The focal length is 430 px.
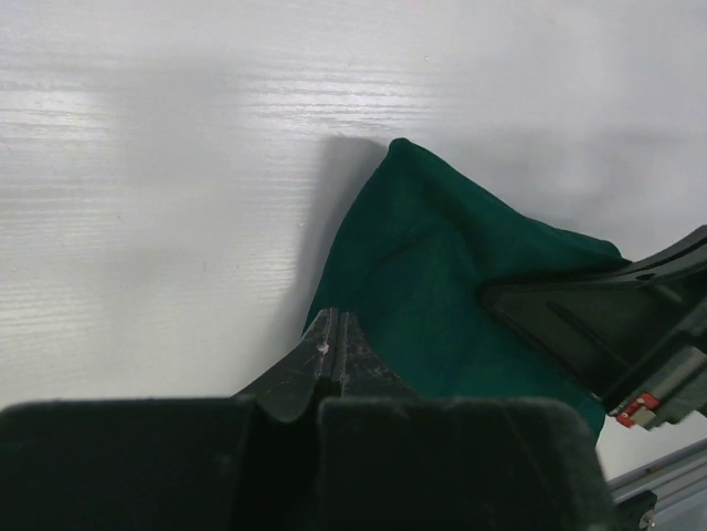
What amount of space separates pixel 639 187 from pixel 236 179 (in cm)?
32.6

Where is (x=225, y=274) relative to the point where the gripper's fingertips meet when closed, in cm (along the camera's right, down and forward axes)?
(-6.5, -1.5, 8.6)

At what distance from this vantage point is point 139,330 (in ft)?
0.740

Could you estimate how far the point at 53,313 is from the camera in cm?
20.6

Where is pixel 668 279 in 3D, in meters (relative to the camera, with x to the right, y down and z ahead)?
(0.146, 0.004, 0.200)

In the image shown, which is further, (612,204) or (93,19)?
(612,204)

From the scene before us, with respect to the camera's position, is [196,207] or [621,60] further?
[621,60]

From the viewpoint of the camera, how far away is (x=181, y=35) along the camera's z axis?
192 mm

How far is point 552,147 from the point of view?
0.995ft

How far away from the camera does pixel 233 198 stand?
224 millimetres

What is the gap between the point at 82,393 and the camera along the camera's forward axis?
8.79 inches

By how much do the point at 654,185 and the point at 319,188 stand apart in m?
0.301

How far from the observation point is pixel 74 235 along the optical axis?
19.9 cm

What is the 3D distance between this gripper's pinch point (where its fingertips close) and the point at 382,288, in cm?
10.0

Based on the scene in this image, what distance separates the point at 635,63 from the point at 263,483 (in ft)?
1.242

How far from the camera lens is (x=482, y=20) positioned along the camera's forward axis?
249mm

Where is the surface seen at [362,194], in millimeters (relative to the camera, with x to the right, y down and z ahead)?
(4, -44, 247)

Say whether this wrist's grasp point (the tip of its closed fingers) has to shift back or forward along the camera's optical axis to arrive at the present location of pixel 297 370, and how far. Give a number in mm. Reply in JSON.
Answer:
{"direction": "back", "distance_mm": 58}

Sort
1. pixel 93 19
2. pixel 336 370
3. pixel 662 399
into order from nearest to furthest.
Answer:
pixel 336 370, pixel 93 19, pixel 662 399

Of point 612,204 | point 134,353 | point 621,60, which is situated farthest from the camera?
point 612,204

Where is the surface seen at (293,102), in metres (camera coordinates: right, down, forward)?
(-0.033, -0.087, 0.221)

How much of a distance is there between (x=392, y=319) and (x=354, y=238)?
0.051m

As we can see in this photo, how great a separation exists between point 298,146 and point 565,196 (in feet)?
0.691

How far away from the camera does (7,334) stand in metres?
0.201

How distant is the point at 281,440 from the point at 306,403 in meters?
0.029

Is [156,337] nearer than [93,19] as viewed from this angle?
No

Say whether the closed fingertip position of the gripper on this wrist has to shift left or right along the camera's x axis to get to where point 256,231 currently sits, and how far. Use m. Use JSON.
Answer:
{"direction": "left", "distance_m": 0.048}
